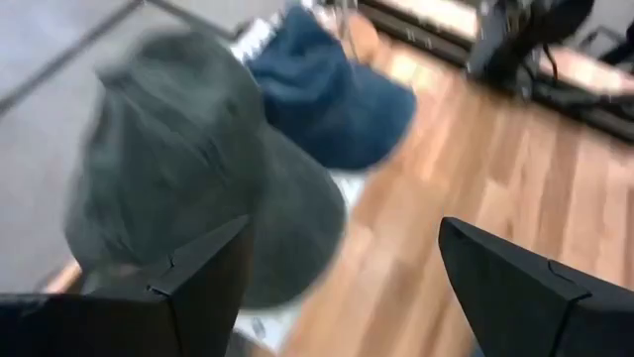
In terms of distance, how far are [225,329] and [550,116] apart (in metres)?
0.716

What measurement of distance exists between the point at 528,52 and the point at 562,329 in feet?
2.080

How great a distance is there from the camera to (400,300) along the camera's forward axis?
16.80 inches

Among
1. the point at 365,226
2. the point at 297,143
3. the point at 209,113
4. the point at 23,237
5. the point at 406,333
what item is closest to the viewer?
the point at 209,113

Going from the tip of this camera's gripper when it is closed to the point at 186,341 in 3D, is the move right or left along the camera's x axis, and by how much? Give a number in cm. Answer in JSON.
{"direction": "left", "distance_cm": 3.7}

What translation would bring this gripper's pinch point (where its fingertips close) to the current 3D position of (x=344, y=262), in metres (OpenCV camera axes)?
(0.024, 0.092, 0.332)

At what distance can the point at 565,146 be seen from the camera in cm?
57.4

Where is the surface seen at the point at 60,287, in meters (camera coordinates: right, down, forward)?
(-0.303, 0.124, 0.372)

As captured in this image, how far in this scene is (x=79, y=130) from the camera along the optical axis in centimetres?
141.0

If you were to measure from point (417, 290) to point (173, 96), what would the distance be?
382mm

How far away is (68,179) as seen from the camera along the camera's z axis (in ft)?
4.262

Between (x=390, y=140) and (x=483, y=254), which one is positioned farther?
(x=390, y=140)

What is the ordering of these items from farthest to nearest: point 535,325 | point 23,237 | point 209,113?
point 23,237
point 209,113
point 535,325

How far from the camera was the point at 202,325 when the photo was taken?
7.0 cm

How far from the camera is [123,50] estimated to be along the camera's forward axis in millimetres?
1665

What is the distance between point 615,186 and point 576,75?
24.7cm

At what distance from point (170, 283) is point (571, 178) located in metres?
0.665

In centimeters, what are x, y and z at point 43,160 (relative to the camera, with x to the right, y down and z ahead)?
(-115.3, -9.0, 132.4)

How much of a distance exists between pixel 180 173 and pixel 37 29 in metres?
2.162

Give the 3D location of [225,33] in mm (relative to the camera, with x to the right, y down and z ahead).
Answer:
(-547, -864, 1858)

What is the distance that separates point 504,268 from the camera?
74mm

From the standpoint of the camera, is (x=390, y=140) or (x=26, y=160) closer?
(x=390, y=140)

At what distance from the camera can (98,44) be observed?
166.1 cm

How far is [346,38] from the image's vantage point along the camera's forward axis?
0.588 meters

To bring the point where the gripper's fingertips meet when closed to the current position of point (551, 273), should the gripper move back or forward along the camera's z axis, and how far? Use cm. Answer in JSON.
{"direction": "back", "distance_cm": 4.2}

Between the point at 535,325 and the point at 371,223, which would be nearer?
the point at 535,325

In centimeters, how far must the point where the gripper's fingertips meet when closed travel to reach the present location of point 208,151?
12.6
